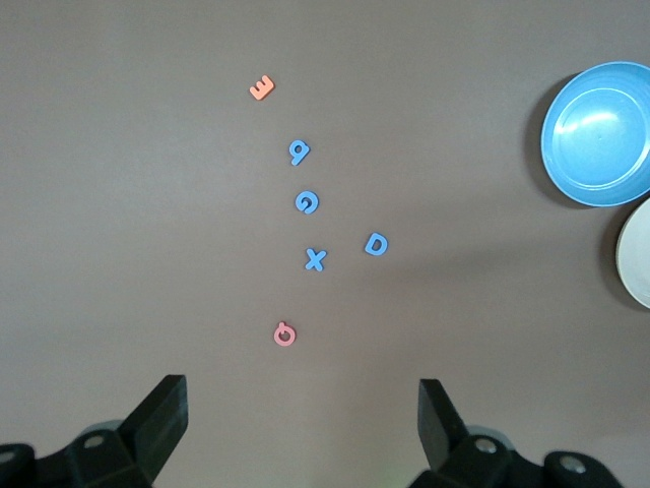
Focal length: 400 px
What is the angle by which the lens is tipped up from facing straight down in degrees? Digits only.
9
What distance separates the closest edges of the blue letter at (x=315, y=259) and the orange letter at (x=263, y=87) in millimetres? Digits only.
225
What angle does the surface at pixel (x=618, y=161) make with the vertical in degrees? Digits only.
89
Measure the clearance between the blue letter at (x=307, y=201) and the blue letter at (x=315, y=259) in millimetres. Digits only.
53
